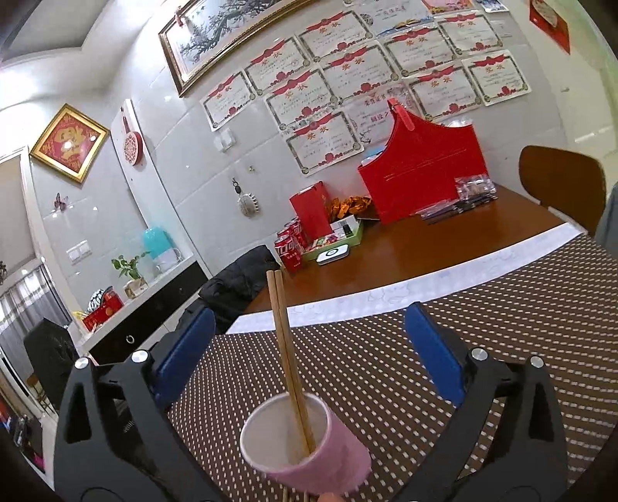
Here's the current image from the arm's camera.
Find the real distance, not the image one, between point 417,324 and the brown dotted placemat at 501,322. Report lengths in m. Round it.

0.24m.

Find the real distance, not the image one, between point 312,189 and point 255,376. Report lengths in m. Round it.

0.65m.

Find the real distance, not the image one, between point 256,43 and point 108,252. Report lengths in m. Round it.

1.38m.

Find the real distance, not the image one, between point 265,393 and point 222,271. Report lengths in m. Round it.

0.53m.

Can you see whether point 256,43 or the brown dotted placemat at 501,322 is farther from the camera?

Point 256,43.

How far is point 222,271 from where the picture was taken (m)? Round it.

0.77m.

How far back from the lens is point 417,324 (m)? Round it.

0.09m.

If I'm looking through this camera, how far away is point 108,252 (m)? Round it.

1.04m.

